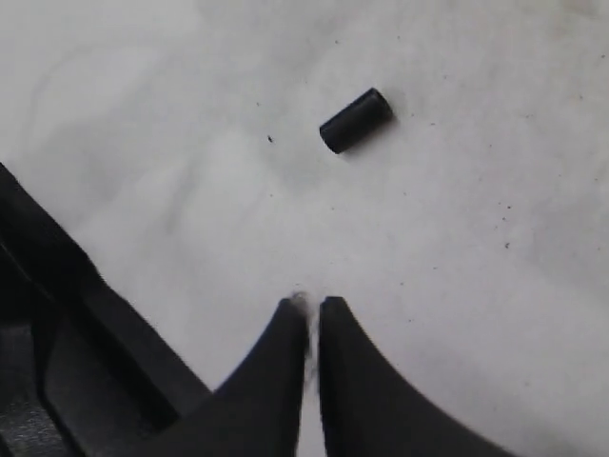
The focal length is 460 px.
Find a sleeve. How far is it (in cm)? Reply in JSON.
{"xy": [357, 120], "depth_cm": 21.1}
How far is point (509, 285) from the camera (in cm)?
19.3
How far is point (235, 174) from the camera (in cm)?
26.3
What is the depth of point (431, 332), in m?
0.207
